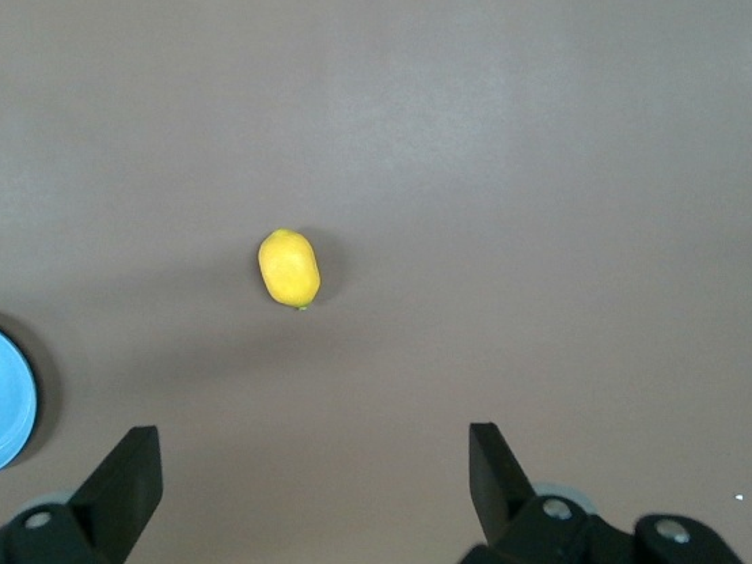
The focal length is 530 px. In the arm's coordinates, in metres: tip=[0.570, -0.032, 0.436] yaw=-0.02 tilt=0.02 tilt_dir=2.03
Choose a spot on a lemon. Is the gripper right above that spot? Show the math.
Lemon: at (288, 265)
Going straight down, the gripper lands at: (341, 255)
Error right in the picture ≈ -0.054 m
Error up in the picture ≈ -0.004 m
Picture right, in the arm's axes = (cos(yaw), sin(yaw)) = (cos(-0.02), sin(-0.02)) = (1.000, -0.020)
Picture up, in the arm's axes = (-sin(yaw), cos(yaw)) = (0.020, 1.000)
Move = error right × picture right + error up × picture up = -0.054 × (1.000, -0.020) + (-0.004) × (0.020, 1.000) = (-0.054, -0.003) m
New position = tip + move = (0.570, -0.032) + (-0.054, -0.003) = (0.516, -0.035) m
Distance to move = √((-0.054)² + (-0.003)²) = 0.054 m
Lined up (within 0.02 m)? 0.054 ≥ 0.02, so no
